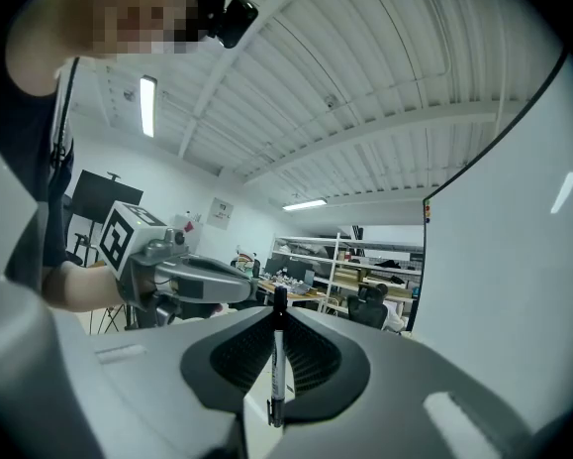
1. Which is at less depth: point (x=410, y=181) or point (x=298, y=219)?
Point (x=410, y=181)
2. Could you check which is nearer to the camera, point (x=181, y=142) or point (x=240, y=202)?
Point (x=181, y=142)
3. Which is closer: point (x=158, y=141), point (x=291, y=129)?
Point (x=291, y=129)
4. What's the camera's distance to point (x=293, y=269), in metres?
2.90 metres
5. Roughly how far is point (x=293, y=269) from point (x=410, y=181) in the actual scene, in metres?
2.63 metres
